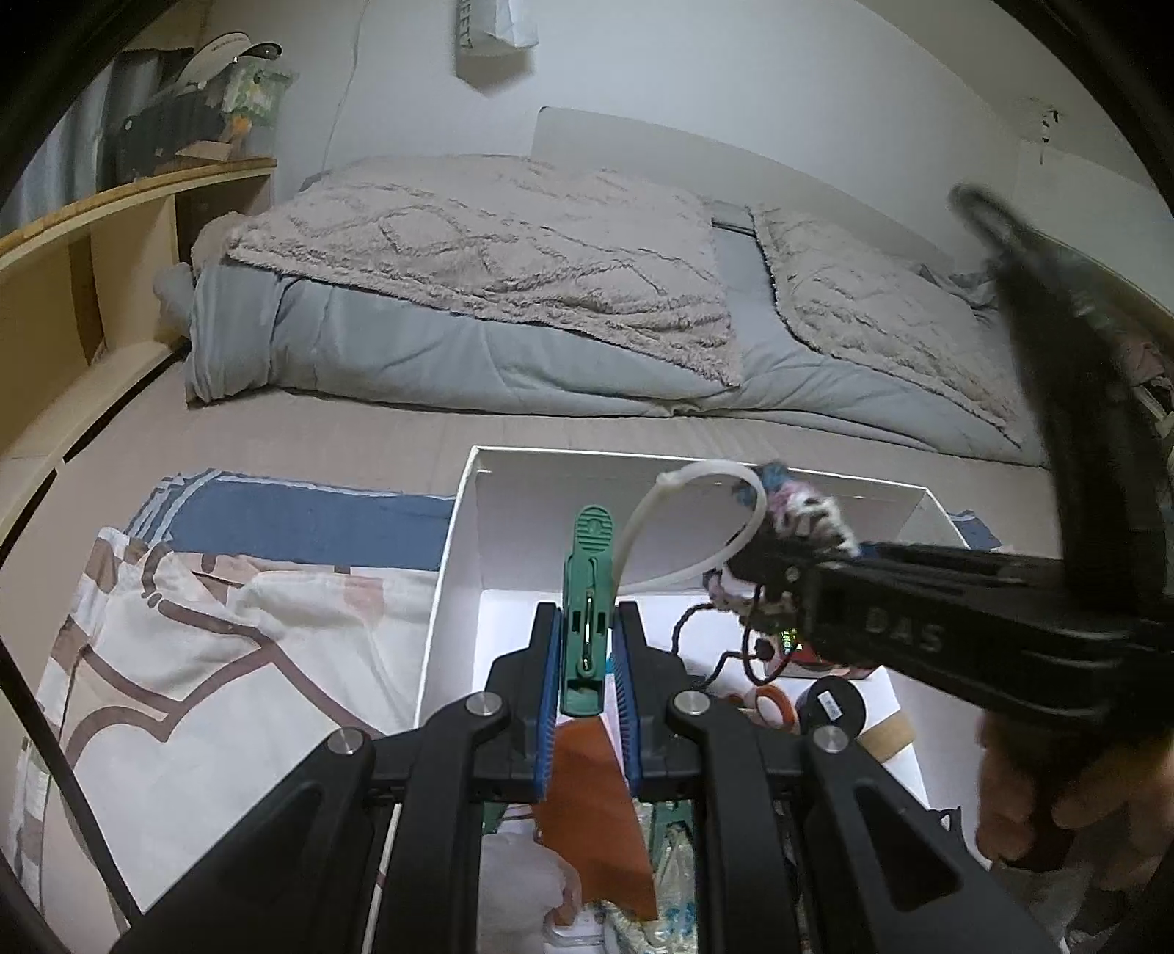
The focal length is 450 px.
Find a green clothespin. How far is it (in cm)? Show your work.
Location: (588, 588)
Edge pixels: (562, 610), (612, 611)
Size in pixels = sqrt((612 - 562)^2 + (611 - 610)^2) = 50 px
Physical size: about 1.2 cm
Depth = focal length * physical size / size in pixels = 450 * 1.2 / 50 = 10.8 cm
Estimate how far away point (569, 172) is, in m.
0.61
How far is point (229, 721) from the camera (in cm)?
18.0
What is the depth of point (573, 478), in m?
0.23
